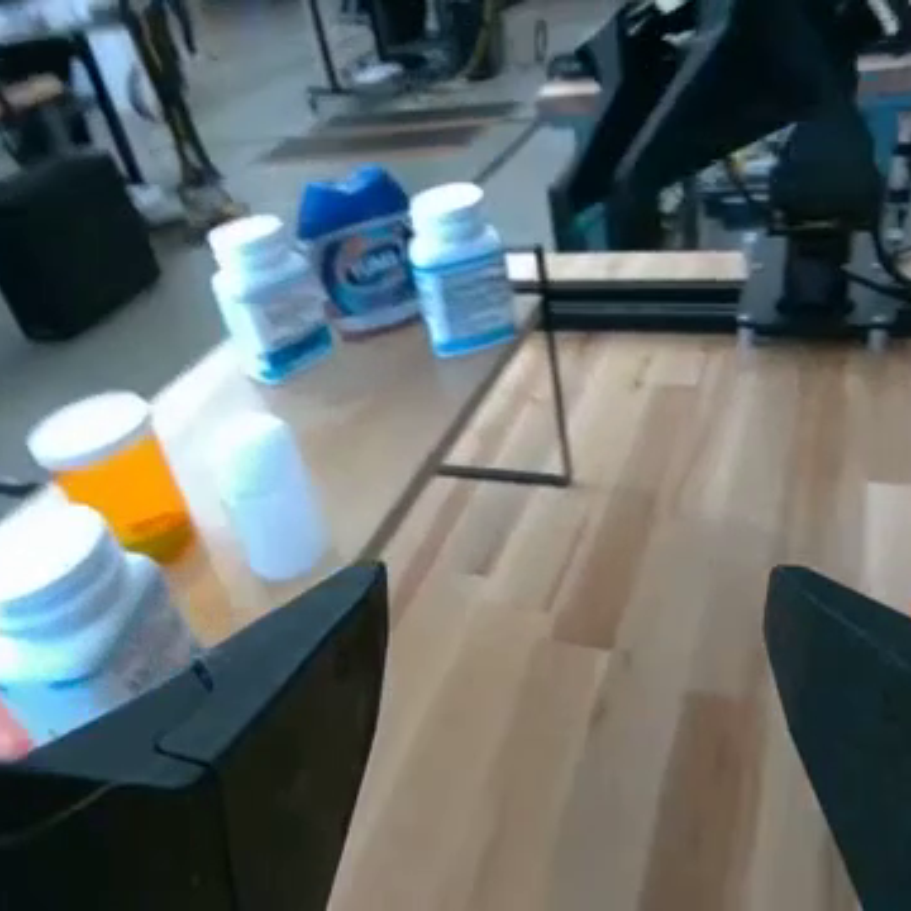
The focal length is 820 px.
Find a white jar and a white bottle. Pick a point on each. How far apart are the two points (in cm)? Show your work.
White jar: at (454, 251), depth ≈ 43.6 cm
White bottle: at (269, 292), depth ≈ 44.5 cm
Gap across the image ≈ 10.3 cm
Depth gap = 44.5 − 43.6 = 0.9 cm
Straight-line distance = √(gap across the image² + depth gap²) = √(10.3² + 0.9²) = 10.3 cm
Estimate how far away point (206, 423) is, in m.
0.45
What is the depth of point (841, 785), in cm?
8.7
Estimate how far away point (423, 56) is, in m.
5.44
